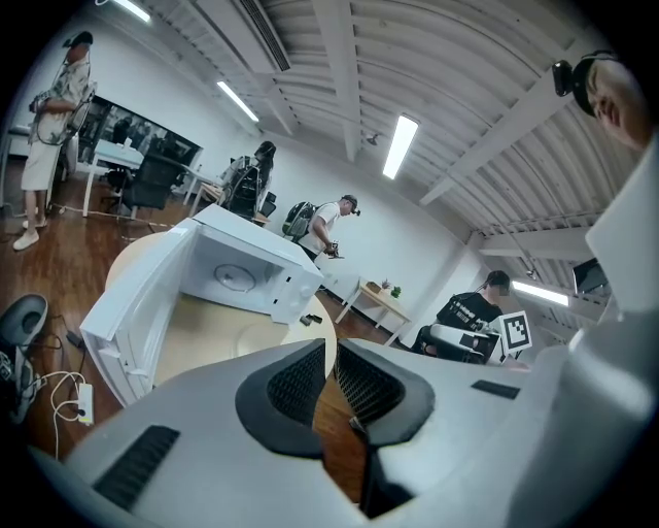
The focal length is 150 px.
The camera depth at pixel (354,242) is 3.13m.
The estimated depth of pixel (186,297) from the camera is 0.39m.
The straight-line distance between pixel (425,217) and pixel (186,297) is 3.57m.
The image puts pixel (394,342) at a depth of 3.00m.
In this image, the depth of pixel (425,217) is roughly 2.81m.
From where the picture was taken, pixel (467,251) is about 2.59m away.
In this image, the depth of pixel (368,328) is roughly 2.98m.
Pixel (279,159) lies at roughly 3.18m from the camera.
